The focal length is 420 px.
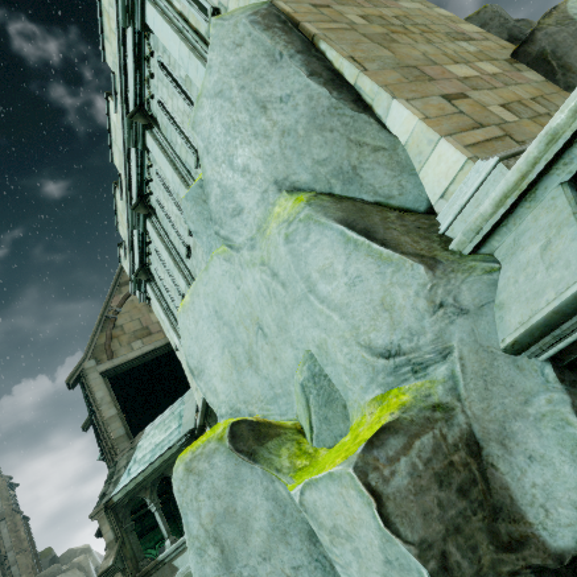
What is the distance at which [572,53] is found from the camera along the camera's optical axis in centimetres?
549

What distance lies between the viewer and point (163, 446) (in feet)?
52.8

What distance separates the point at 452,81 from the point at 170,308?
1235 cm

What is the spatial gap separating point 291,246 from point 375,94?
6.13ft

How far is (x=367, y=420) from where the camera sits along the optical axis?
336 centimetres

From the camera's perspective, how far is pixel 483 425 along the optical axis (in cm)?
287

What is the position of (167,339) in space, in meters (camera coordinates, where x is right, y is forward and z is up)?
(-5.85, 21.29, -2.40)

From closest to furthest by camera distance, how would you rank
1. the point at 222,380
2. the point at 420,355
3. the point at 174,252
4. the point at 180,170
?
1. the point at 420,355
2. the point at 222,380
3. the point at 180,170
4. the point at 174,252

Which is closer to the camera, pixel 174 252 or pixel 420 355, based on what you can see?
pixel 420 355

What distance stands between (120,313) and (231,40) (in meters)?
18.9

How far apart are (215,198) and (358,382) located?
10.0ft

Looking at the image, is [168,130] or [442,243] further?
[168,130]

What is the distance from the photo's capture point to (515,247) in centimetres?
291

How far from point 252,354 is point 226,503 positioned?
1.57 meters

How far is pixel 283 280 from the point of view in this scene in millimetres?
4314

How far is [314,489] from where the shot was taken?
3.11 m

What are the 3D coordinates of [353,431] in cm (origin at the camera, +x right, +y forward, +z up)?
(53, 349, -113)

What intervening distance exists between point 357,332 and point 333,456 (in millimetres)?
947

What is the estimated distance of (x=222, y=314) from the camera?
18.1 ft

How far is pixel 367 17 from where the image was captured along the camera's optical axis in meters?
5.69

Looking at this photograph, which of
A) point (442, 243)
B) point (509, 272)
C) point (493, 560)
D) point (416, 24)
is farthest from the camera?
point (416, 24)

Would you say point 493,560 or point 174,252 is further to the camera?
point 174,252

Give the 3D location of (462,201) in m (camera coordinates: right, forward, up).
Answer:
(1.44, 3.35, 0.72)
